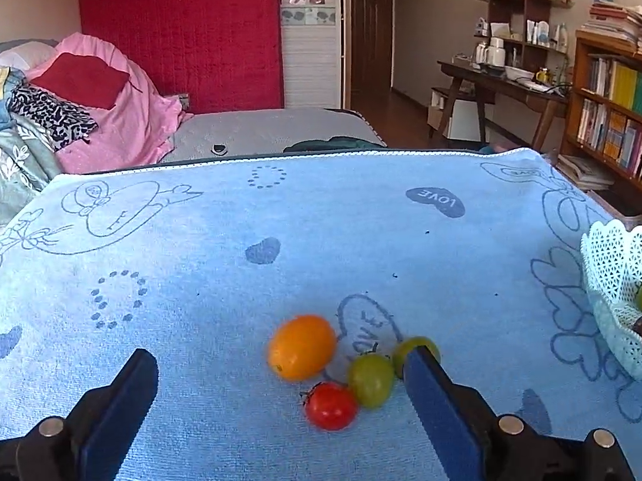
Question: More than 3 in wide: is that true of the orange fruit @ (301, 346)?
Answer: nope

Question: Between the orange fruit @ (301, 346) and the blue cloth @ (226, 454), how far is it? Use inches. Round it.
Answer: My estimate is 3 in.

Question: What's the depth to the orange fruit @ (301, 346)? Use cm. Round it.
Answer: It's 20 cm away.

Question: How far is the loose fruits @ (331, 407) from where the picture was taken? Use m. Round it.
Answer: That's 0.18 m.

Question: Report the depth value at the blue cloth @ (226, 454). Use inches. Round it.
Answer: 7 in, roughly.

